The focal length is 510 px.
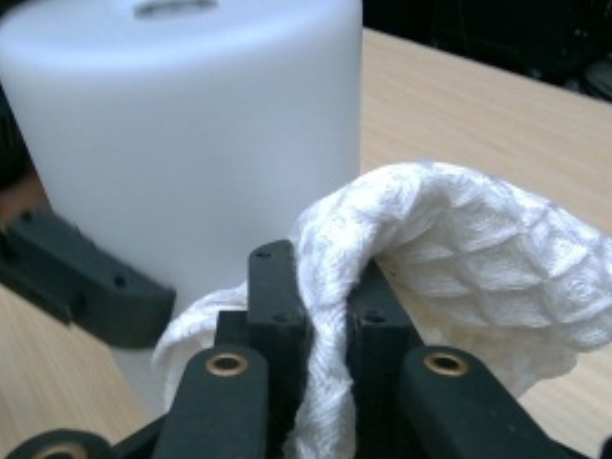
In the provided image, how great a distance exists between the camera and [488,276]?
10.4cm

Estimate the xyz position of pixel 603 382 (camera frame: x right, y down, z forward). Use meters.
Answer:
(0.144, 0.075, 0.258)

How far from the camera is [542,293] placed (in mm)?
103

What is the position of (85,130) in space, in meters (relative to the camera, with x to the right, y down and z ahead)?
(-0.041, -0.018, 0.092)

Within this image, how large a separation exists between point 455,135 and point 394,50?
0.179m

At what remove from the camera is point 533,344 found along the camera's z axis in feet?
0.385

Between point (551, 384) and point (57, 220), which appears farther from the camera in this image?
point (551, 384)

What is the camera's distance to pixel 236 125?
3.82 inches

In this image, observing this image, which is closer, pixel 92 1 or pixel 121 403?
pixel 92 1

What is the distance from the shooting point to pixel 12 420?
25.3 centimetres

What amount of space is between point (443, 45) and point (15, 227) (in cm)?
175.2

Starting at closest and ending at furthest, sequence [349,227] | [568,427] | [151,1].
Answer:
[349,227] → [151,1] → [568,427]

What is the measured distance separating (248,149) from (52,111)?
0.121 ft

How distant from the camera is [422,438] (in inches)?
2.55

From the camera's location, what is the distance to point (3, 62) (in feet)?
0.305

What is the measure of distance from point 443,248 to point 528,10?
1658 mm

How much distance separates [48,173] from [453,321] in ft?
0.316

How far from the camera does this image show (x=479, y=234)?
0.331 feet

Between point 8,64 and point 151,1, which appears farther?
point 151,1

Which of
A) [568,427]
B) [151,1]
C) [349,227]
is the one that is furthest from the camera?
[568,427]

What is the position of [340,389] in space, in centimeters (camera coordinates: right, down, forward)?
(0.5, 2.5, 7.9)

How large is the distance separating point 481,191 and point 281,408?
5.4cm

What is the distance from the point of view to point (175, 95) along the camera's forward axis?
0.090 meters
